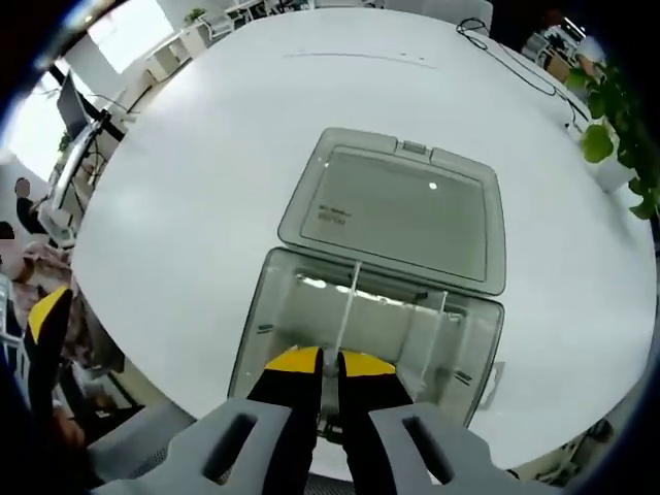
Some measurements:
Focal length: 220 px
<question>How far away from the viewer does pixel x=282, y=269 sit? Measure in inches.</question>
<answer>5.7 inches</answer>
<question>So how far away from us is pixel x=507, y=333 in this picture? Measure in inches.</question>
<answer>5.4 inches</answer>
<question>Between pixel x=408, y=136 and pixel x=293, y=103, what's closest to the camera?</question>
<answer>pixel x=408, y=136</answer>
<question>Hey, which is nearer the camera, pixel x=295, y=84 or pixel x=179, y=226?</question>
<answer>pixel x=179, y=226</answer>
<question>Tell me how far it is between pixel x=179, y=226 and pixel x=408, y=136. Measure in inches.</question>
<answer>10.7 inches</answer>
<question>Where along the depth axis is pixel x=163, y=314, counting from the camera? Measure in inches.</question>
<answer>7.0 inches</answer>
<question>What is the direct line distance between pixel x=295, y=84 and pixel x=507, y=333? Measure in inches.</question>
<answer>15.8 inches</answer>
